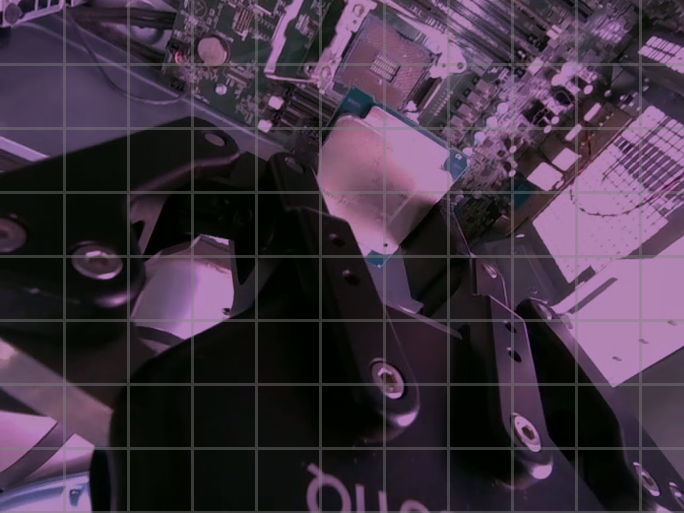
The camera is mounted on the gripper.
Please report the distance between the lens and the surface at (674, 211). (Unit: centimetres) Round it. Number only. 23
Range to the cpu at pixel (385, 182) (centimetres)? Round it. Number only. 14
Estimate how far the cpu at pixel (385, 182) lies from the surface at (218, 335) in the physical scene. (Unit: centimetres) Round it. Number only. 9
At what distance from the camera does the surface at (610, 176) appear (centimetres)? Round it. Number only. 29
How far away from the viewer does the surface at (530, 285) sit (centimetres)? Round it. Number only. 30
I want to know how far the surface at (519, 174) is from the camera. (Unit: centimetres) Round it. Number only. 36
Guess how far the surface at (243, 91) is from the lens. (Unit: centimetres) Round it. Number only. 32
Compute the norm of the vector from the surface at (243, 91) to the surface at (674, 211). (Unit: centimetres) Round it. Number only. 29
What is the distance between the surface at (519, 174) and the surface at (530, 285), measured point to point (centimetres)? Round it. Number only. 11
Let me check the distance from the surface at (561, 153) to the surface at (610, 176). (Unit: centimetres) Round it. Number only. 4
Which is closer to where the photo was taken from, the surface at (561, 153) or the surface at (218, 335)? surface at (218, 335)
